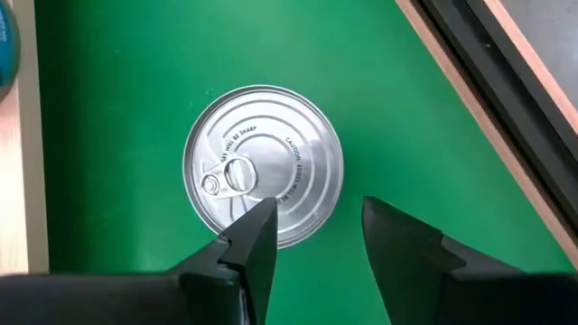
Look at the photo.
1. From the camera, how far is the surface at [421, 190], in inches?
6.8 in.
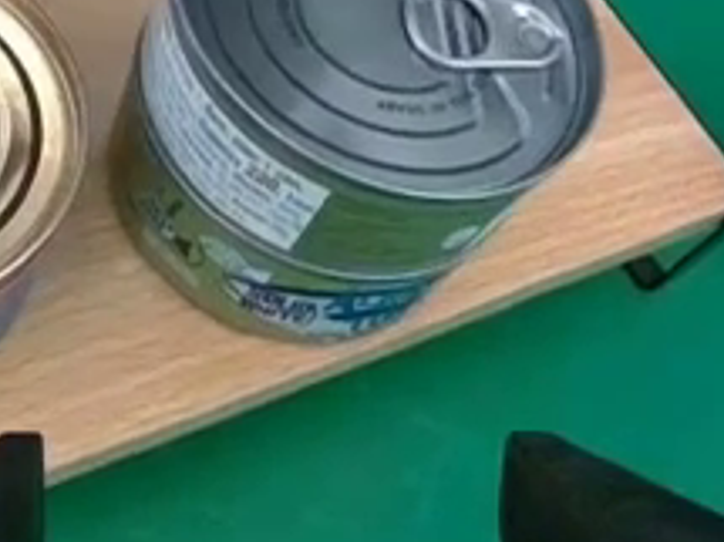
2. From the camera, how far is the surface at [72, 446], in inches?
8.3 in.
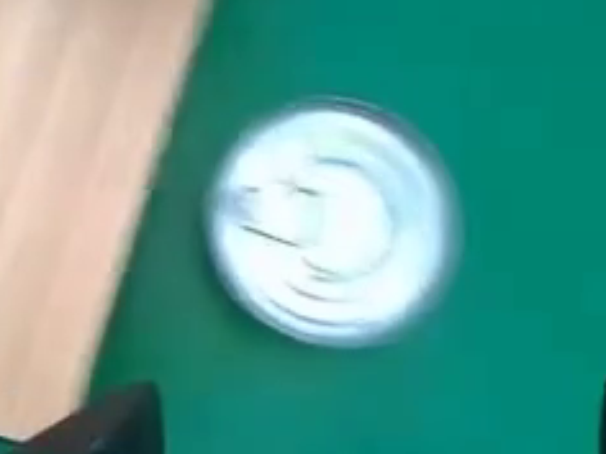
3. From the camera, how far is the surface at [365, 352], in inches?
12.5 in.
